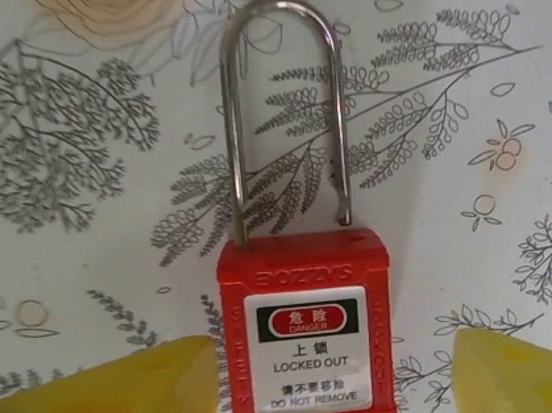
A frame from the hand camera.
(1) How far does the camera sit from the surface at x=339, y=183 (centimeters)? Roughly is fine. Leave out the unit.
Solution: 13
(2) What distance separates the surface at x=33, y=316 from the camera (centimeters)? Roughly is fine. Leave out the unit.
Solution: 14
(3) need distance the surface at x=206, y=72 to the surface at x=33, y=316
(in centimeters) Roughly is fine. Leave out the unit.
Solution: 8
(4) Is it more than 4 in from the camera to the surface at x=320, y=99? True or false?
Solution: true
